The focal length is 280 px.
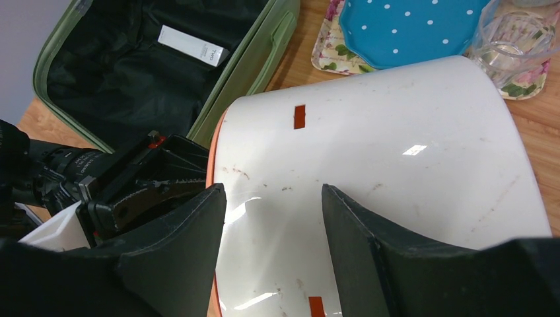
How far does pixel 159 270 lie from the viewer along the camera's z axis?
0.220ft

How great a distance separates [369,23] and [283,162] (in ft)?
1.176

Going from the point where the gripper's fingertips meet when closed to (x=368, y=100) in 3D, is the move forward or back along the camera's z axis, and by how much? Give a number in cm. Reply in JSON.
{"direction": "forward", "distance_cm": 2.2}

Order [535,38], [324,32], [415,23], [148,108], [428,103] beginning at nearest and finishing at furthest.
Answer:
[428,103]
[535,38]
[415,23]
[324,32]
[148,108]

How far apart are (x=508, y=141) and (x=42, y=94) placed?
2.176 feet

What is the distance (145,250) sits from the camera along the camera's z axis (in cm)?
6.4

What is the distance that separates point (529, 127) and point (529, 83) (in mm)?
55

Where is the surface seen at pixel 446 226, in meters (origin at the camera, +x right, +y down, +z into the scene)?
(0.080, 0.033, 0.133)

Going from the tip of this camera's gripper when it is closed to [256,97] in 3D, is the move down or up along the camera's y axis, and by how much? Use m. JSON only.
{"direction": "up", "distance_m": 0.063}

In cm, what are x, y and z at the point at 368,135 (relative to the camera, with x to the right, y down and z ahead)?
(5.1, -1.2, 15.8)

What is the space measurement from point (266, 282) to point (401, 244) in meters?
0.103

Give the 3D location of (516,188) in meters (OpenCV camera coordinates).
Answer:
(0.110, 0.015, 0.129)

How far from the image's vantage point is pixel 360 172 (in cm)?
15.2

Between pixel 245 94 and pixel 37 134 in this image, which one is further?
pixel 37 134

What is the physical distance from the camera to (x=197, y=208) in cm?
10.6

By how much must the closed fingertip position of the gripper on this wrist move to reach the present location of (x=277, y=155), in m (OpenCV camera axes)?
(0.006, -0.019, 0.021)

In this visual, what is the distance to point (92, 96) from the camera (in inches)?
22.52

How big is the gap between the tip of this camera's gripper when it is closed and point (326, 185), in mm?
32

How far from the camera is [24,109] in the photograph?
0.703 metres

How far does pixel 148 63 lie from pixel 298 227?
1.734ft

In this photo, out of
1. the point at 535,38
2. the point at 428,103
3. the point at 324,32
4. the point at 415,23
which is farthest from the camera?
the point at 324,32

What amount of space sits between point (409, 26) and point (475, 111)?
0.320m

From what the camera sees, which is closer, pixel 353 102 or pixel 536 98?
pixel 353 102

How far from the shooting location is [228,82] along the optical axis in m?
0.367

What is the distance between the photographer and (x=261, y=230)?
16.0 centimetres

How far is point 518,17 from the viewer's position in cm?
34.1
